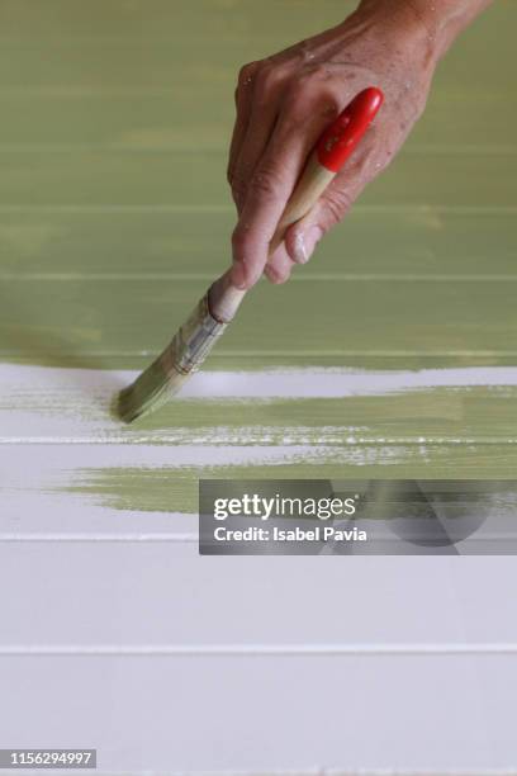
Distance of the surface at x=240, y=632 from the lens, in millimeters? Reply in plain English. Looks like 722 mm.
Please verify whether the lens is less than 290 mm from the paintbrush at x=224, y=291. No
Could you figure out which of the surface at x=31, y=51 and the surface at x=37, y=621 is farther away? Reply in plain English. The surface at x=31, y=51, by depth.
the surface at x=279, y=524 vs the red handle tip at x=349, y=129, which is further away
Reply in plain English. Probably the surface at x=279, y=524.
